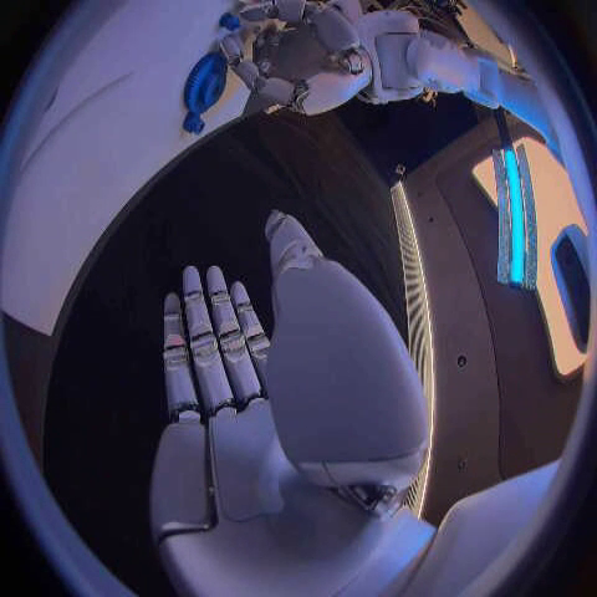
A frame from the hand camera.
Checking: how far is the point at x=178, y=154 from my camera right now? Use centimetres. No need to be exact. 16 cm
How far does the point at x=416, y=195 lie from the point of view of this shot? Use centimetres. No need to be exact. 195 cm
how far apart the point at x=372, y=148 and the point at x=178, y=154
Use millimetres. 2883 mm
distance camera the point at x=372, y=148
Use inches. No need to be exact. 81 in
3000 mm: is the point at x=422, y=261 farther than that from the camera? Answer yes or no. no
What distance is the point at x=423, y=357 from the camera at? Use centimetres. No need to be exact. 132 cm
